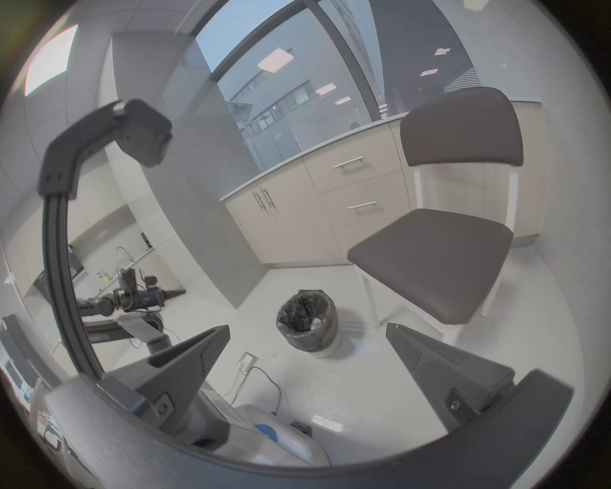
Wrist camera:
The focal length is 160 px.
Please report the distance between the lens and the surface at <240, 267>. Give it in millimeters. 1319 mm
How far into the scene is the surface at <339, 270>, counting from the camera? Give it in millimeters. 1154 mm
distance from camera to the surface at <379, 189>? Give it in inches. 28.7 in
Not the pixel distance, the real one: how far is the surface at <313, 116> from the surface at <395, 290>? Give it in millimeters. 1353 mm
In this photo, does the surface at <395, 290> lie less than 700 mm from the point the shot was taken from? yes
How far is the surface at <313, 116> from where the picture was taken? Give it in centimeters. 109.5 cm
